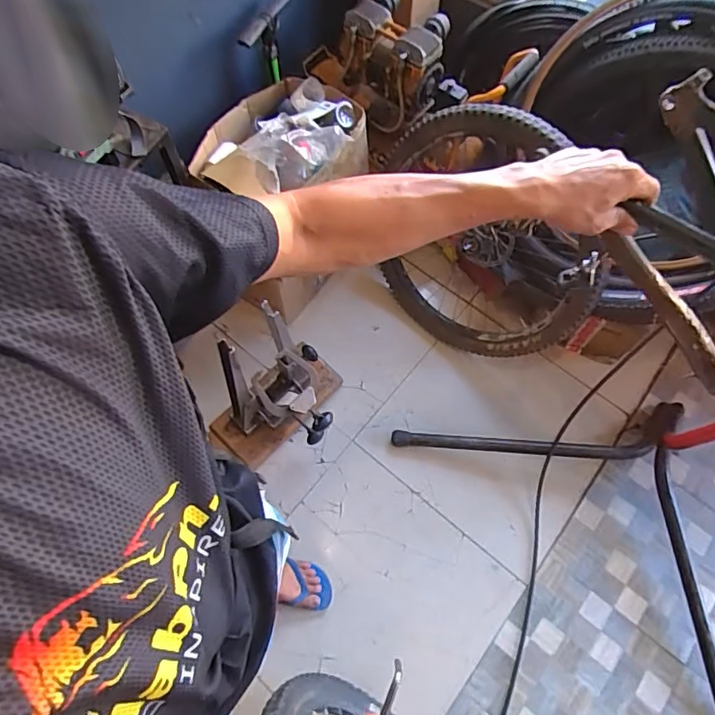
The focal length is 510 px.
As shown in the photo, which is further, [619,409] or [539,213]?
[619,409]

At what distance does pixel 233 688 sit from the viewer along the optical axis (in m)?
0.524

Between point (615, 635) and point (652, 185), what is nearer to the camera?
point (652, 185)

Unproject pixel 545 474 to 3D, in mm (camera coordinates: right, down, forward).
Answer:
(509, 316, 1409)

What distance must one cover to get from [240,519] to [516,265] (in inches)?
41.58

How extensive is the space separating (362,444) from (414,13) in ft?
4.072

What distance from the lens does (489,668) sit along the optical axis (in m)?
1.265

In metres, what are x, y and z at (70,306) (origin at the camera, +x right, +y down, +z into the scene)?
(-0.131, -0.023, 0.232)

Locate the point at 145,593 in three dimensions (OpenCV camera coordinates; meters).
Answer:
(-0.117, 0.131, 0.287)

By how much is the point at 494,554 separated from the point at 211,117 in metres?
1.341

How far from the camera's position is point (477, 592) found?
131.9 cm

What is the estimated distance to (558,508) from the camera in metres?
1.399

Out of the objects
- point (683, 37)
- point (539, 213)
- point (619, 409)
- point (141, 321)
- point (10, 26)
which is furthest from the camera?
point (619, 409)

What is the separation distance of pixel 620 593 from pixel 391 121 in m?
1.393

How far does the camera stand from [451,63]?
1530 mm

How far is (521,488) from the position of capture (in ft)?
4.663

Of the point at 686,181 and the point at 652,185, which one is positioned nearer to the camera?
the point at 652,185

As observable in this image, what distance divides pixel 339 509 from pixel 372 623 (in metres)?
0.285

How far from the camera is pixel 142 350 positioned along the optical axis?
27.4 cm

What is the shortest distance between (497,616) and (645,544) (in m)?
0.445

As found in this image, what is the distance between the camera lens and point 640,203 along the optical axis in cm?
50.0

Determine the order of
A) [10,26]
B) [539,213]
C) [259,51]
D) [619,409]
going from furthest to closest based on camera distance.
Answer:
[619,409]
[259,51]
[10,26]
[539,213]

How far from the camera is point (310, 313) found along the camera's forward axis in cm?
161.9
